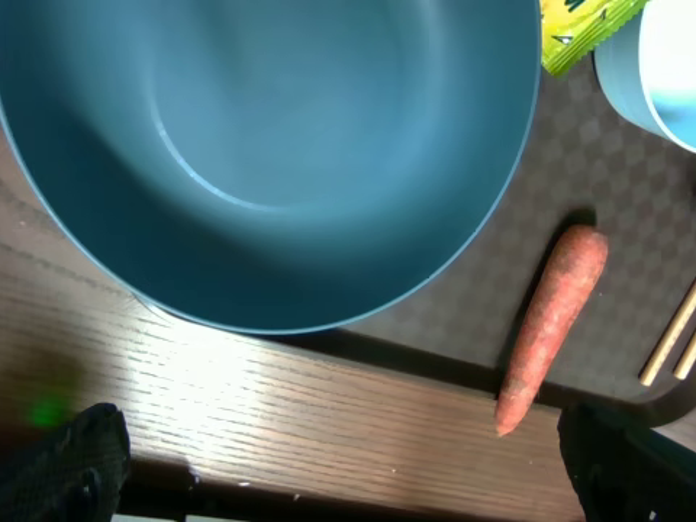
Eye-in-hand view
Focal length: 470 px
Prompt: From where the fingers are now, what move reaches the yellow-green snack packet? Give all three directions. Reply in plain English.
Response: Shift 10.5 cm to the right, 7.6 cm up and 15.8 cm forward.

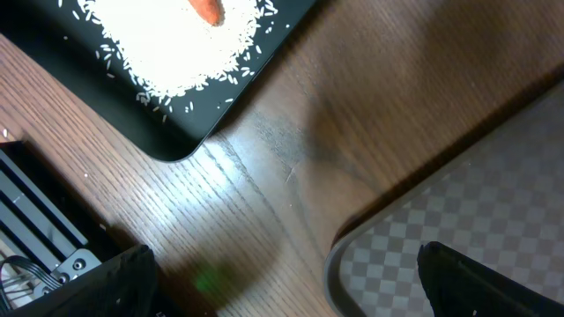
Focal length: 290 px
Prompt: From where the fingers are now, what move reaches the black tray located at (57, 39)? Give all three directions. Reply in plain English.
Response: Shift 17.4 cm to the left, 5.9 cm up and 16.5 cm forward.

